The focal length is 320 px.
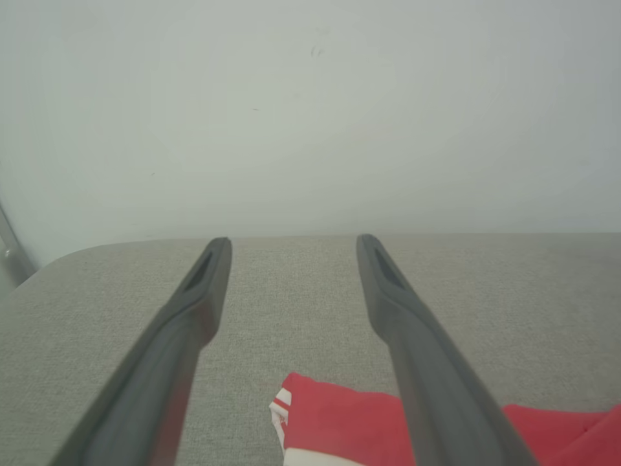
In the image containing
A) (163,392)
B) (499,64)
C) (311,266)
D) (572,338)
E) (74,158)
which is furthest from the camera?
(74,158)

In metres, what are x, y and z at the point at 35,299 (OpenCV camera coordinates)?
(-0.327, 0.080, 0.364)

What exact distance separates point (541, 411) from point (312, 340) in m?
0.182

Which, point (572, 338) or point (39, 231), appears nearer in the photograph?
point (572, 338)

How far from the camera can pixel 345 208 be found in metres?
0.652

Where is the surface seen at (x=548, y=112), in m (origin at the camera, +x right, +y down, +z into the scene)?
(0.440, -0.222, 0.568)

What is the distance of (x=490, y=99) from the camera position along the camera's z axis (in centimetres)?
55.5

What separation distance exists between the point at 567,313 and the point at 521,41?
1.500ft

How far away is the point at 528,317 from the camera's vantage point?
1.038ft

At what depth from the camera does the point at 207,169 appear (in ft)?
1.994

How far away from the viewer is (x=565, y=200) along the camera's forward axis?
65.6 centimetres

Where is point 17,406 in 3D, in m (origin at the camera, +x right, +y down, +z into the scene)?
(-0.235, 0.139, 0.242)

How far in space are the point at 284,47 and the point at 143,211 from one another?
0.428 meters

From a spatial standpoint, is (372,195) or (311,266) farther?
(372,195)

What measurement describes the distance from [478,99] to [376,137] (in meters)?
0.191

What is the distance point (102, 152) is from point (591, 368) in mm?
765

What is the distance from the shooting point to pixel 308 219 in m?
0.662

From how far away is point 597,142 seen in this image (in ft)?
1.955

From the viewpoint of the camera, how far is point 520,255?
1.398ft

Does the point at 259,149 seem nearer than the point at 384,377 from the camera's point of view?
No

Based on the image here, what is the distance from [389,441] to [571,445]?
0.396 feet

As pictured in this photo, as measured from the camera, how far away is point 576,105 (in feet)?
1.847

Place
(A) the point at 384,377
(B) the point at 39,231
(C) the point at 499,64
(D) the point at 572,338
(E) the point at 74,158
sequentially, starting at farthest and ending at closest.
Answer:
(B) the point at 39,231
(E) the point at 74,158
(C) the point at 499,64
(D) the point at 572,338
(A) the point at 384,377
